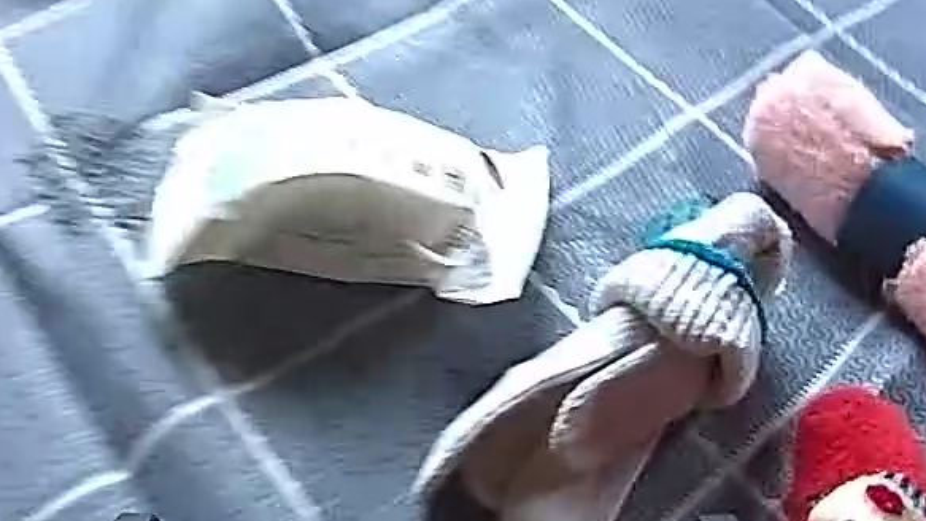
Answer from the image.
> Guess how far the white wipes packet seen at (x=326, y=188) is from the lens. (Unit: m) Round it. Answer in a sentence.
In camera coordinates, the white wipes packet seen at (x=326, y=188) has a depth of 0.28 meters.
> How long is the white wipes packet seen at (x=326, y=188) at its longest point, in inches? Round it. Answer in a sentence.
In real life, the white wipes packet seen at (x=326, y=188) is about 5 inches long.
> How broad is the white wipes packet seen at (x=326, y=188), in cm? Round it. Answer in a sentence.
A grasp on the white wipes packet seen at (x=326, y=188) requires a jaw opening of about 6 centimeters.
